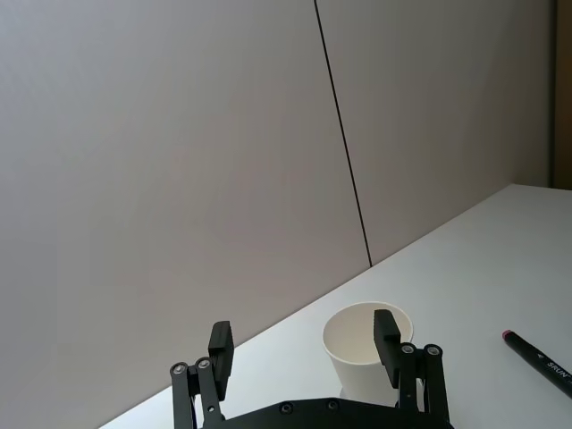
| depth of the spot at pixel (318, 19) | 48.0 centimeters |
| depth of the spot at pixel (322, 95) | 50.7 centimeters |
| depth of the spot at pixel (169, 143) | 42.4 centimeters |
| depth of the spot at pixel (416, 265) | 58.1 centimeters |
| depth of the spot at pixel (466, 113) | 64.7 centimeters |
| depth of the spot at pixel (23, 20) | 33.7 centimeters |
